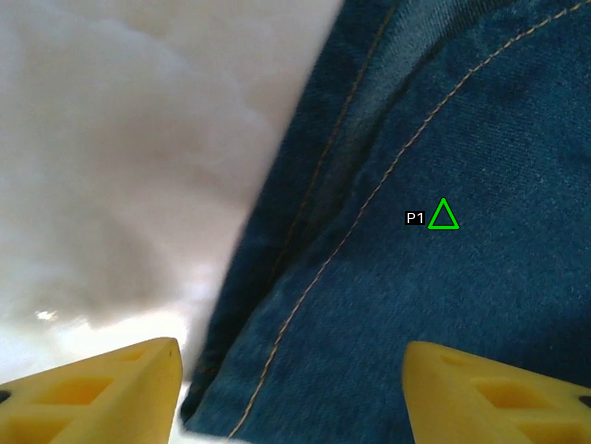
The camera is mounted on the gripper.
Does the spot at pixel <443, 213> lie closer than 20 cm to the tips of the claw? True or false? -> True
